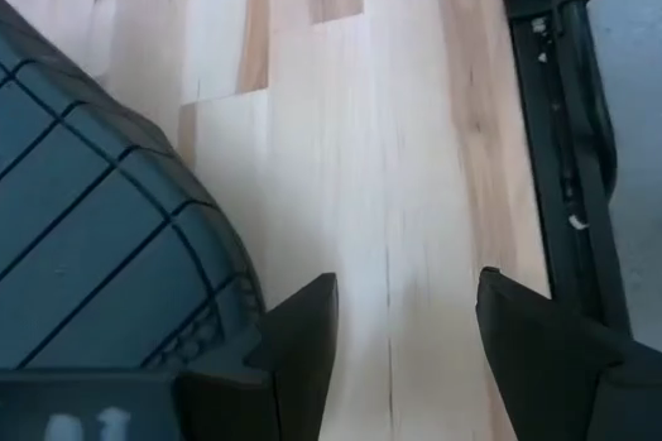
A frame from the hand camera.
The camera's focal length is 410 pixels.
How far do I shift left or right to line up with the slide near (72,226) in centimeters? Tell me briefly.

Roughly 9.8 cm to the left.

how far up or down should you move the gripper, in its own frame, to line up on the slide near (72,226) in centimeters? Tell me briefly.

1.2 cm up in the tool frame.

